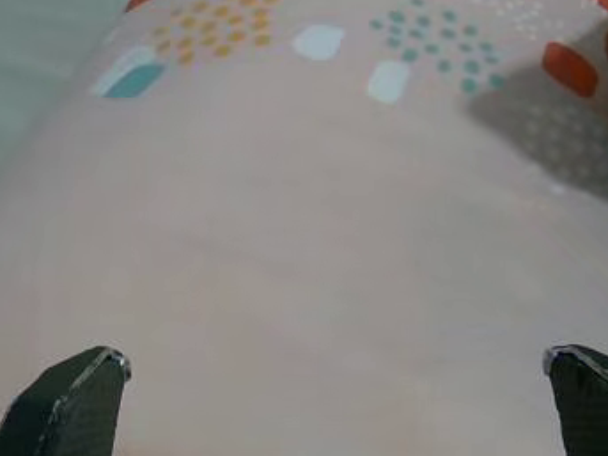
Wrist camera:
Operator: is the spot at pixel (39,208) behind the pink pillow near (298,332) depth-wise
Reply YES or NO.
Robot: YES
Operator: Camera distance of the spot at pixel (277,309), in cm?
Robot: 22.7 cm
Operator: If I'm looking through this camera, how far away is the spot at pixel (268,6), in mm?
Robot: 322 mm
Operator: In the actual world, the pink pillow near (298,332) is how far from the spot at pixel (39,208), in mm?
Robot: 107 mm
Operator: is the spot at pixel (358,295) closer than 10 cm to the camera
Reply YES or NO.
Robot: NO
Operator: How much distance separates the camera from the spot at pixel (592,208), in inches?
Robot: 11.2 in
